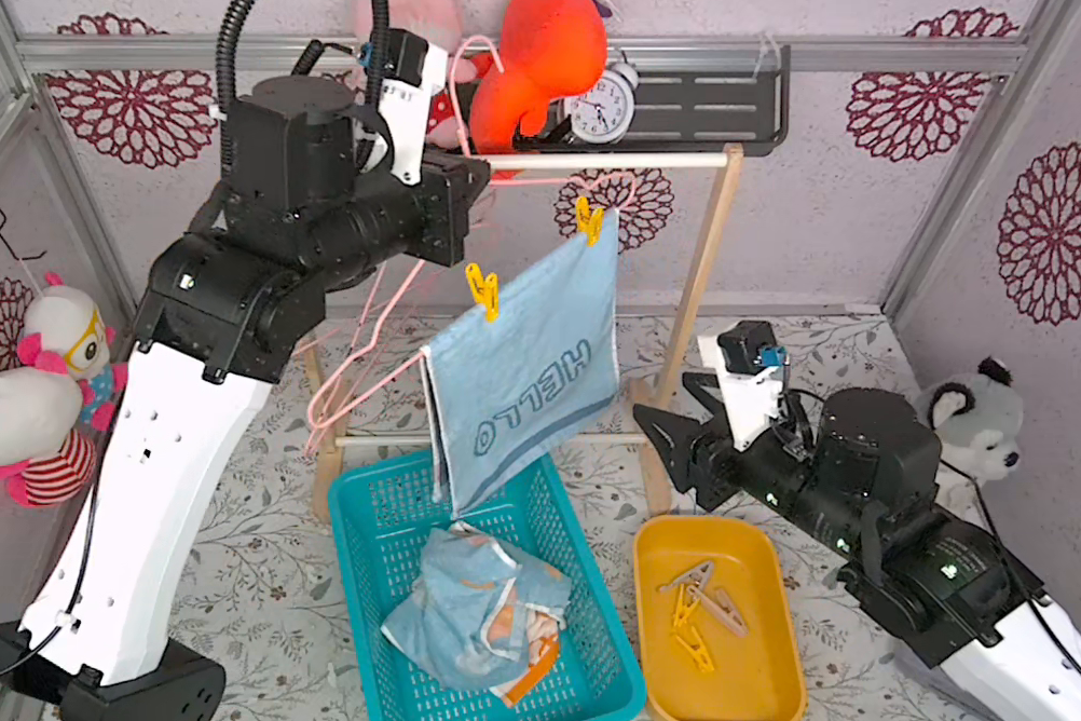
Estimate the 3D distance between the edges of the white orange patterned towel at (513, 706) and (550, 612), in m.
0.11
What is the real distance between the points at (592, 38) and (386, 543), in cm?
62.2
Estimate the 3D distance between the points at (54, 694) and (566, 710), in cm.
53.6
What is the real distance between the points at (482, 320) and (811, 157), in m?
0.66
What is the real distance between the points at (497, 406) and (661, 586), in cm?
32.4
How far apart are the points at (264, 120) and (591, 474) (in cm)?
73.5
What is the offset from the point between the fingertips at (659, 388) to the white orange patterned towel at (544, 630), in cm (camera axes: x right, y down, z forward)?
-8.1, 26.9, 20.8
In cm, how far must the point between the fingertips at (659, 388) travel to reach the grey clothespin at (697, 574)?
36.0
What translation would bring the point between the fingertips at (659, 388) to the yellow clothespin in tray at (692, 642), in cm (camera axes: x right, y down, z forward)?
8.3, 28.3, 21.0
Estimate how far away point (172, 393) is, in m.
0.43
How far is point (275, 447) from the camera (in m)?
1.09
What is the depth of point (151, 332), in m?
0.43
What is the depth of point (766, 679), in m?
0.88
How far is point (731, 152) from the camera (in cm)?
72.5
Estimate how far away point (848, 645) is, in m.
0.91
